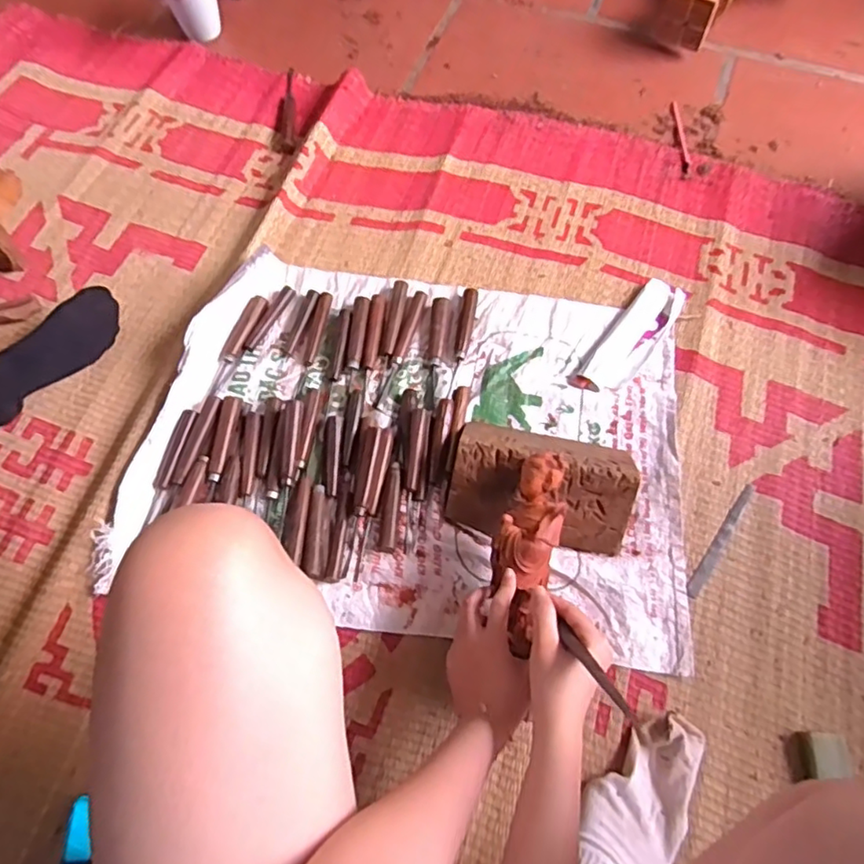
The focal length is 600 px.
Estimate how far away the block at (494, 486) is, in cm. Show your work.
Edges: (450, 473), (633, 507)
True span across the view ≈ 21.9 cm
Apparent span = √((633 − 450)² + (507 − 473)²) = 186 px
Distance from the camera = focal length × true span / apparent span = 600 × 21.9 / 186 = 70.6 cm
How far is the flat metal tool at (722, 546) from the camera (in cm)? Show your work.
Edges: (752, 486), (688, 597)
True span across the view ≈ 15.4 cm
Apparent span = √((752 − 688)² + (597 − 486)²) = 128 px
Distance from the camera = focal length × true span / apparent span = 600 × 15.4 / 128 = 72.2 cm
